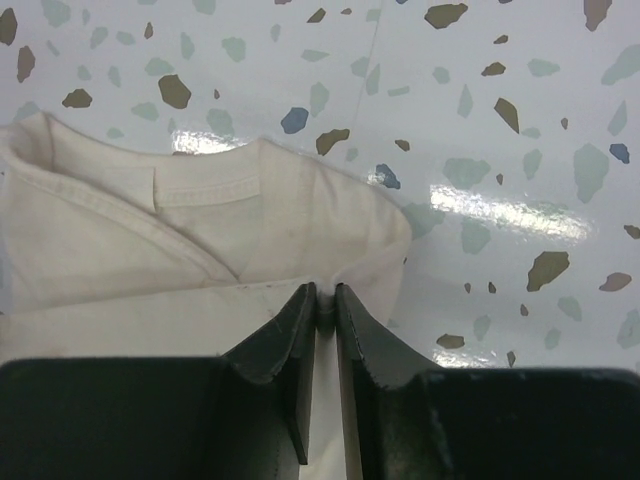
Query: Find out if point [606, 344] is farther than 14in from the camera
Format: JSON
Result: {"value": false}
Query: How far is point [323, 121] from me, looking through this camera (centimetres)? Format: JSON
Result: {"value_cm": 20.4}
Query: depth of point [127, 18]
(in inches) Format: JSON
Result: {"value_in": 8.5}
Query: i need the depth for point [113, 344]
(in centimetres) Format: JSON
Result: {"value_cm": 22.6}
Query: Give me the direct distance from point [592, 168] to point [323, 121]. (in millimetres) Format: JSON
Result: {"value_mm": 132}
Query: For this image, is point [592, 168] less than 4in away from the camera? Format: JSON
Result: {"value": false}
